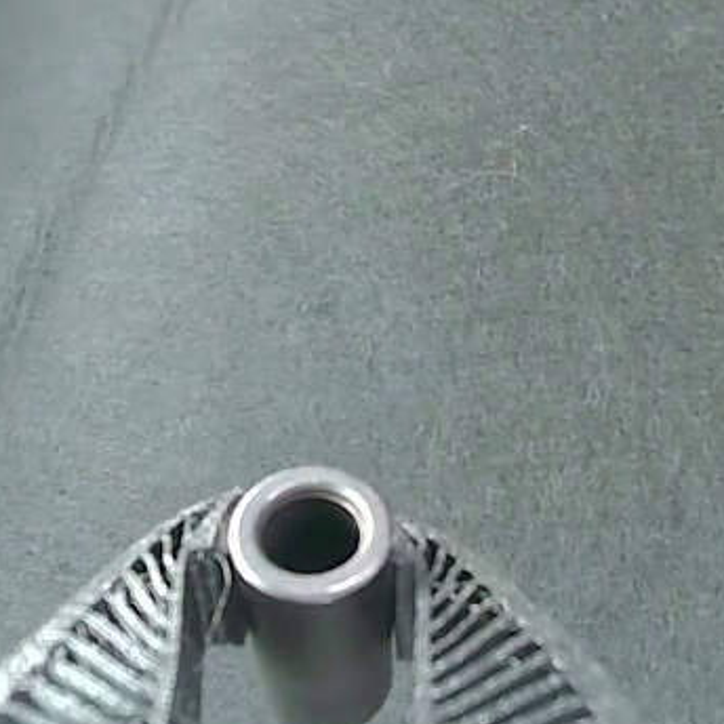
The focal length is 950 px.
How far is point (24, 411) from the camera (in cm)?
28.2
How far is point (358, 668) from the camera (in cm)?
12.6
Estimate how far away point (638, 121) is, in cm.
26.1
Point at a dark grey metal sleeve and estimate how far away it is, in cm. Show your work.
Location: (310, 531)
Edges: (248, 616), (394, 584)
Size in pixels = √((394 − 248)² + (616 − 584)²) = 149 px
Real size ≈ 1.8 cm
Depth = focal length × real size / size in pixels = 950 × 1.8 / 149 = 11.5 cm
